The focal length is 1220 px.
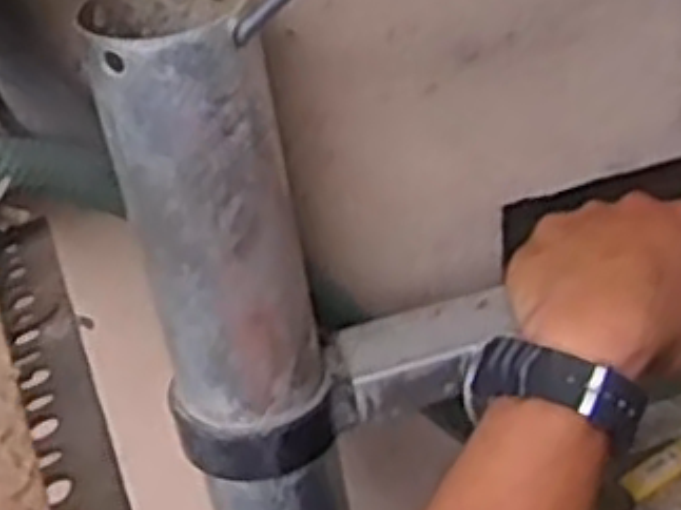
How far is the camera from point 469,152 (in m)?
0.574

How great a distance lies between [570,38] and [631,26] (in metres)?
0.031

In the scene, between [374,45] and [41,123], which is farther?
[374,45]

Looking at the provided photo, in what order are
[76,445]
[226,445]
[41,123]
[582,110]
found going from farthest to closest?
[582,110] → [226,445] → [41,123] → [76,445]

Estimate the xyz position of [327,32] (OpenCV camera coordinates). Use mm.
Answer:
(-5, -93, 512)

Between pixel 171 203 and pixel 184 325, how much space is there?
60 mm

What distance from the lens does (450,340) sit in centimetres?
54.5

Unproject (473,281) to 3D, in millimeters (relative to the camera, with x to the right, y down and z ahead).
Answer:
(69, 14, 632)

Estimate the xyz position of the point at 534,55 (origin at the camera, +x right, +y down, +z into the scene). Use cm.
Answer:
(8.7, -9.0, 54.7)

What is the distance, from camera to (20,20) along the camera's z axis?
43.9 centimetres

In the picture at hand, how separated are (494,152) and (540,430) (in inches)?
6.21

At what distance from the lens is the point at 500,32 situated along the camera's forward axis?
53.4cm

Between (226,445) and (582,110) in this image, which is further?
(582,110)

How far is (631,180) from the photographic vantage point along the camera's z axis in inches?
24.37

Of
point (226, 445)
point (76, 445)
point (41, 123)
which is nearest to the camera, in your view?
point (76, 445)

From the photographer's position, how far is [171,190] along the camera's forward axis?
0.450 meters

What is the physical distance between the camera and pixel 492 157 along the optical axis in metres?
0.580

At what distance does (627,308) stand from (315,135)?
15.7 centimetres

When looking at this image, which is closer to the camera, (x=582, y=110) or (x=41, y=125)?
(x=41, y=125)

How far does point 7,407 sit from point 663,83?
1.645ft

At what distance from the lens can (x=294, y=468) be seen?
527 mm

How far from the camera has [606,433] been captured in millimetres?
474

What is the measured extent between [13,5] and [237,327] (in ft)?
0.484
